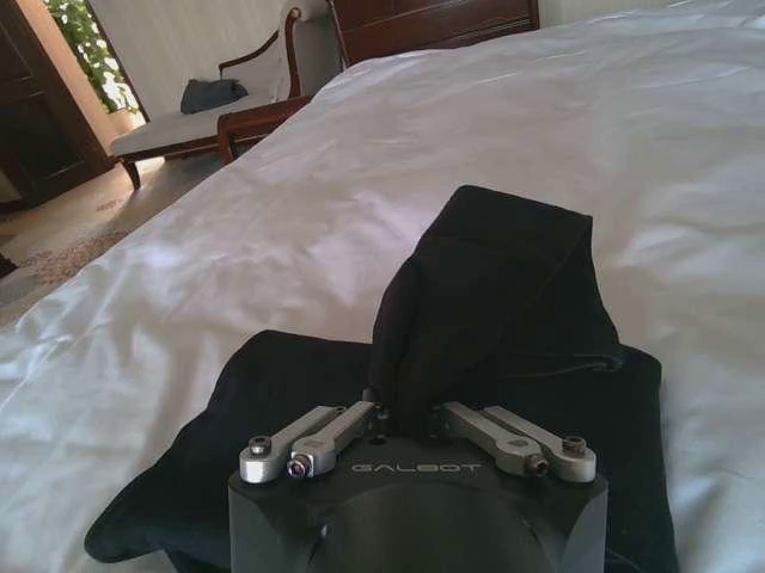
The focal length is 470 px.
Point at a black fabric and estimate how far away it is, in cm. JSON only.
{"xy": [203, 96], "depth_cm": 339.2}
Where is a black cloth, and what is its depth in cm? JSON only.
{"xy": [493, 316], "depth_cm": 19.5}
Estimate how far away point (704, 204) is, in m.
0.383
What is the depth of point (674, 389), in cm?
25.3
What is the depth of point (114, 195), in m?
3.623
